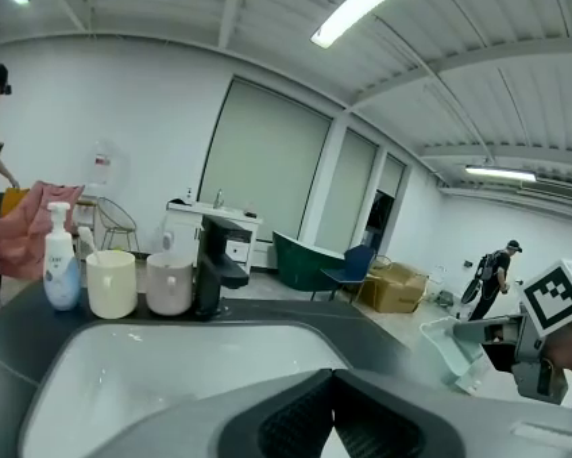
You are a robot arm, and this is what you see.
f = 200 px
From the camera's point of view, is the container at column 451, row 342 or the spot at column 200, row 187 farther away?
The spot at column 200, row 187 is further.
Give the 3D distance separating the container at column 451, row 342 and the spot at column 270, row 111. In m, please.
Best guess: 3.248 metres.
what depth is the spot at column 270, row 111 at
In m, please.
2.843 metres from the camera.
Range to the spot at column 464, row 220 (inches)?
The camera is 137.7 inches from the spot at column 464, row 220.
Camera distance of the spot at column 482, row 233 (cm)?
The camera is 306.8 centimetres from the spot at column 482, row 233.
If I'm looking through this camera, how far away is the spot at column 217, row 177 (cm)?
Roughly 275.6 centimetres from the viewpoint.
